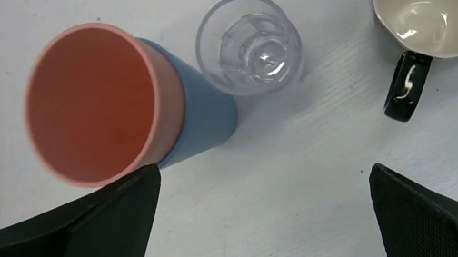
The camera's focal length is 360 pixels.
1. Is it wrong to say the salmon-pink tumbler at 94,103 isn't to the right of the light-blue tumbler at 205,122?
No.
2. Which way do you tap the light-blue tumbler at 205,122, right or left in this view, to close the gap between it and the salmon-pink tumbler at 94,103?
Left.
